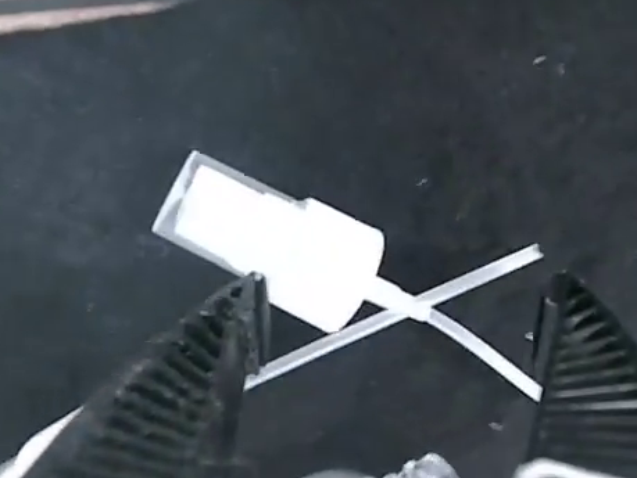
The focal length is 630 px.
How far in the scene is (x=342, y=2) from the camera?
0.113 metres

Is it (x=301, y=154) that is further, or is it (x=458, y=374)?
(x=458, y=374)

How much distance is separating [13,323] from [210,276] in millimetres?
45

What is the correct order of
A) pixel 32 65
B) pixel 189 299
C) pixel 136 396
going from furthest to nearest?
pixel 189 299 > pixel 32 65 > pixel 136 396

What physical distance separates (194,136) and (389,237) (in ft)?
0.151

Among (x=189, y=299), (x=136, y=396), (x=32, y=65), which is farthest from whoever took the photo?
(x=189, y=299)

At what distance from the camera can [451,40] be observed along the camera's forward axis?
0.117 m

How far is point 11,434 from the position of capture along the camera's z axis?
15.4 cm

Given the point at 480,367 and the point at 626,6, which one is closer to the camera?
the point at 626,6

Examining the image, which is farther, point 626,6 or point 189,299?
point 189,299

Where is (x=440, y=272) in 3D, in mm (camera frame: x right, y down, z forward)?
(27, 7, 139)

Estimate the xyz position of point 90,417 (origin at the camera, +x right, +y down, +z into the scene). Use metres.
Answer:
(-0.033, 0.026, 0.092)

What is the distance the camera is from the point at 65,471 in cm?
8.4

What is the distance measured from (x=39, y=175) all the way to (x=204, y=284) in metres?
0.040

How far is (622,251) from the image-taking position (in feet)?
0.456

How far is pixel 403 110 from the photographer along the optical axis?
0.123 m

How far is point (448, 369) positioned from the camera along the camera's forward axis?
0.497 ft

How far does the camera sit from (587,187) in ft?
0.432

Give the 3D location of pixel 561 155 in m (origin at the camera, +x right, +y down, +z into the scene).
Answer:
(0.050, -0.017, 0.128)

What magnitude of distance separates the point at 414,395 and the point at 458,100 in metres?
0.073

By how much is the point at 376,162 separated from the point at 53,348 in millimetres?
84

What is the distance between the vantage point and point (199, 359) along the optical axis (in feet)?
0.342

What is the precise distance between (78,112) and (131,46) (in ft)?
0.056
